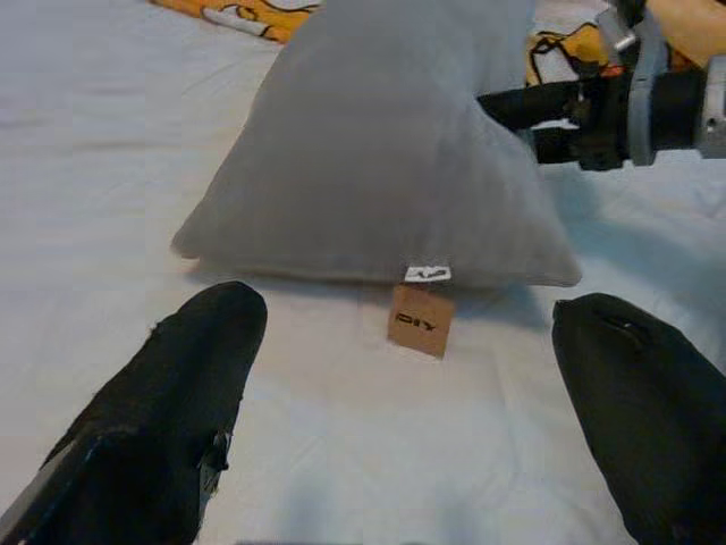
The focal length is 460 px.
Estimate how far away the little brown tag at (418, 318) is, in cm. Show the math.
True size ≈ 4.1 cm
Opposite edges: (391, 313), (449, 325)
Apparent size = √((449 - 391)² + (325 - 313)²) = 59 px
Depth = focal length × true size / apparent size = 460 × 4.1 / 59 = 32.0 cm
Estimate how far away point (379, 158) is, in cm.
27.7
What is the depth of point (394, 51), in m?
0.303
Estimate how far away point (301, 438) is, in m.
0.279
